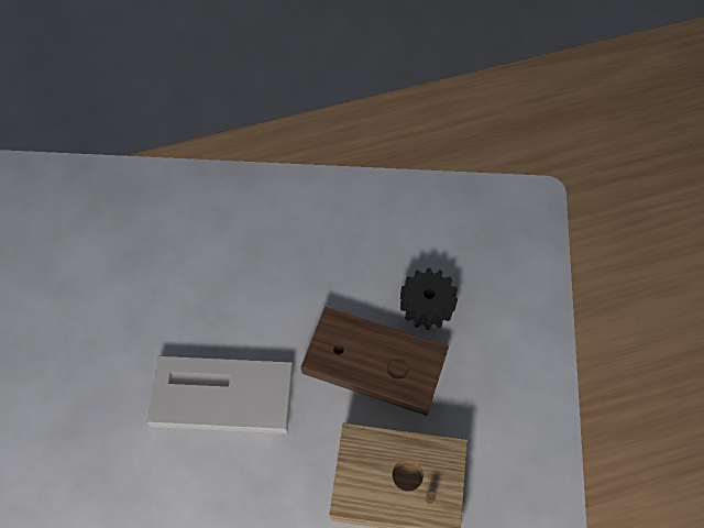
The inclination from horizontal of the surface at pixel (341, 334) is 0°.
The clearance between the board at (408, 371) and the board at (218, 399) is 0.3 inches.
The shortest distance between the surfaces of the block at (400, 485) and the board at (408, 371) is 0.9 inches.
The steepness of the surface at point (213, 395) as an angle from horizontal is 0°.
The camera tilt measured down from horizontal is 64°.
